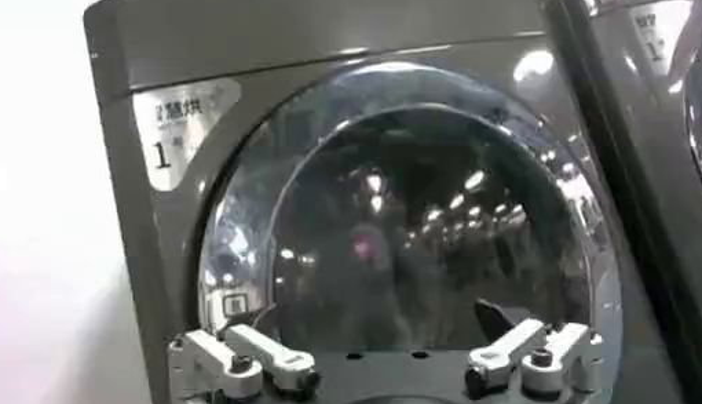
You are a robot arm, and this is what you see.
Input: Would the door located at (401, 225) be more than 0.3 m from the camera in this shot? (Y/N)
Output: Y.
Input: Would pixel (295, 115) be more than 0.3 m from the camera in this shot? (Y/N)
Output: Y.
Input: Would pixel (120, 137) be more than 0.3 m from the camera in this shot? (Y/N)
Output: Y.
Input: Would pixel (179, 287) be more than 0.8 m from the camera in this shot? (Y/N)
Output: N.
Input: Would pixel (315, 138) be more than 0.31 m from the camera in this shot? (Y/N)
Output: Y.
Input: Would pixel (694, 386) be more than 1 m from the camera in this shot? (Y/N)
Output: N.
